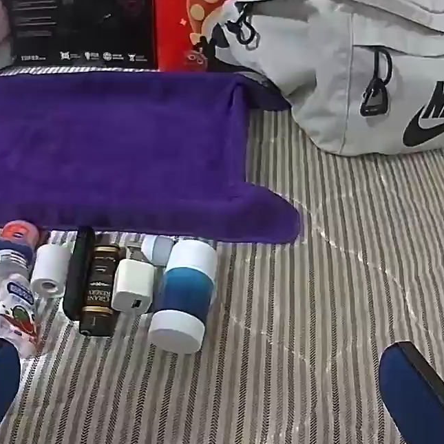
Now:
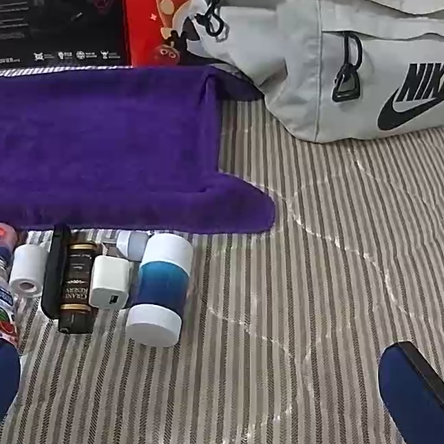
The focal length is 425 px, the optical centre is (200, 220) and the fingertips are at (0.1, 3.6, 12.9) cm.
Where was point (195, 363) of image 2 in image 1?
[216, 371]
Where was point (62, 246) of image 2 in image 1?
[85, 248]
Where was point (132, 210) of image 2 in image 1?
[157, 216]
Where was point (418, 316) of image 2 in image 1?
[437, 335]
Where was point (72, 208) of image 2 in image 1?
[96, 210]
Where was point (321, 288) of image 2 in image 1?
[343, 301]
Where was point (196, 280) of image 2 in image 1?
[219, 288]
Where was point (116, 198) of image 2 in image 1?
[141, 202]
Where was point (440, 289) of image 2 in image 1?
out of view
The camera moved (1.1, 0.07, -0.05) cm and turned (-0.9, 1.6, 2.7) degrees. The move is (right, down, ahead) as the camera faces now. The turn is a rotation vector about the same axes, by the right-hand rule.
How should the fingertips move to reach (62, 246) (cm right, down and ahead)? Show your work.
Match in image 1: (85, 248)
Lens distortion: too large to triangulate
Estimated depth ≈ 31.9 cm
Right of the camera ≈ -10.8 cm
Down from the camera ≈ 2.0 cm
Offset = (right, down, depth) − fingertips = (-10.8, 2.0, 31.9) − (0.1, 3.6, 12.9) = (-10.9, -1.6, 19.0) cm
Between the fingers? no
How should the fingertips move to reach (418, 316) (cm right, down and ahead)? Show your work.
Match in image 1: (437, 335)
Lens distortion: too large to triangulate
Estimated depth ≈ 29.5 cm
Right of the camera ≈ 17.1 cm
Down from the camera ≈ 7.5 cm
Offset = (right, down, depth) − fingertips = (17.1, 7.5, 29.5) − (0.1, 3.6, 12.9) = (17.0, 3.9, 16.6) cm
Between the fingers? no
